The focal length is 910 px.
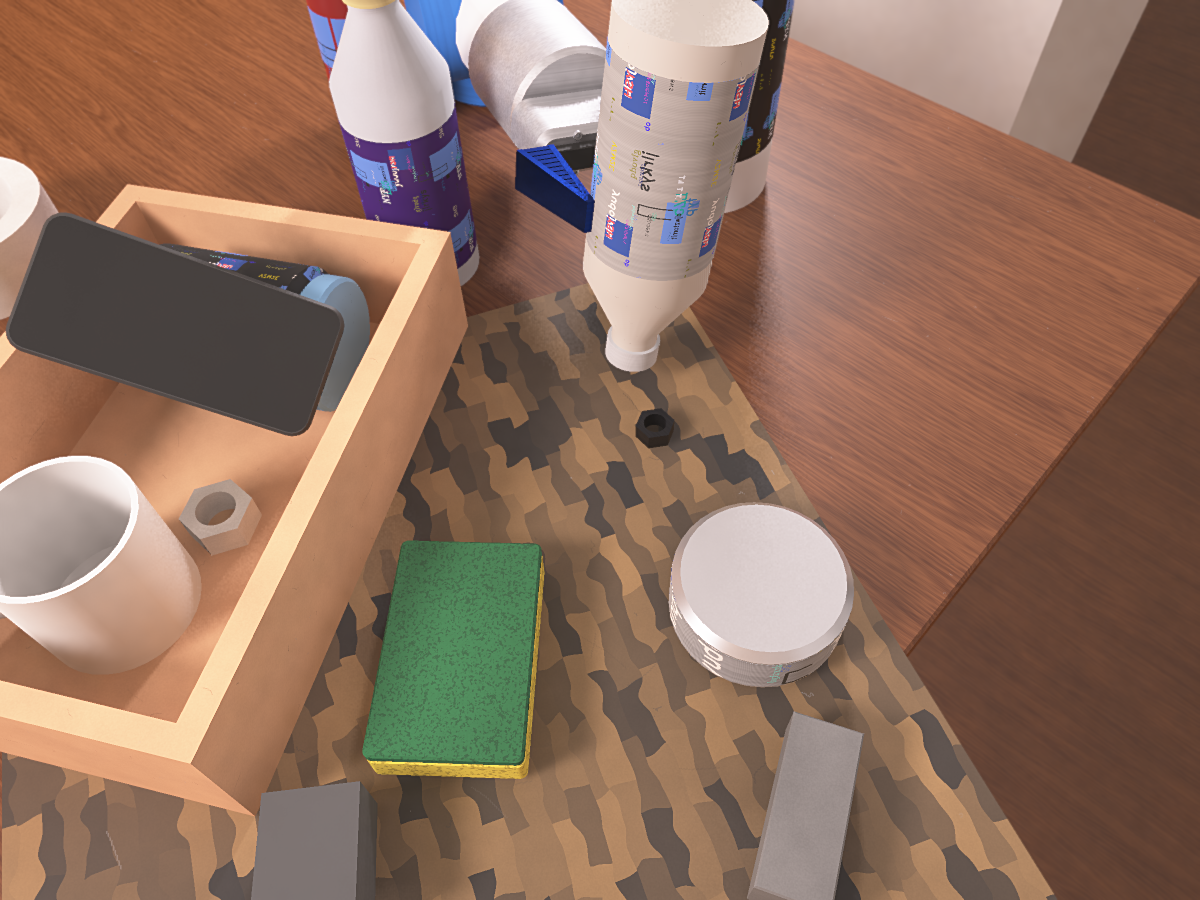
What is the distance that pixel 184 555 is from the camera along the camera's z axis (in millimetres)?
449

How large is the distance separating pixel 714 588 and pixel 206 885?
25.1cm

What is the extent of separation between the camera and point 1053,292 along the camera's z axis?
1.903 ft

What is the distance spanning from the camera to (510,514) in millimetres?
488

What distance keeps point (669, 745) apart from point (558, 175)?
0.906ft

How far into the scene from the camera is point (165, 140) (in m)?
0.688

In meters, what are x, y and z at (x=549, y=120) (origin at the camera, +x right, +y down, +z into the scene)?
(-0.026, -0.172, 0.476)

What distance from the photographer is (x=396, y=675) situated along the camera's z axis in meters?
0.409

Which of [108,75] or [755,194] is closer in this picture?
[755,194]

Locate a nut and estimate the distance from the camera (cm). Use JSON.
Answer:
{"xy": [658, 420], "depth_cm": 51.8}

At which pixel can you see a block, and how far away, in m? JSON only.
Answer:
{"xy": [807, 812], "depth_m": 0.373}

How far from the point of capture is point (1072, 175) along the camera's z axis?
0.647 m

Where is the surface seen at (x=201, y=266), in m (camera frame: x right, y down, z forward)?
(-0.194, -0.089, 0.446)

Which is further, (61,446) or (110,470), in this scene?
(61,446)

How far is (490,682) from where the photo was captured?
16.01 inches

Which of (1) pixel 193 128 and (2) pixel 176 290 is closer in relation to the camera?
(2) pixel 176 290

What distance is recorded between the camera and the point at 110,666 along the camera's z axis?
430mm

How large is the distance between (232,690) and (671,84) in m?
0.301

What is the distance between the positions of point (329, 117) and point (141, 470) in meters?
0.334
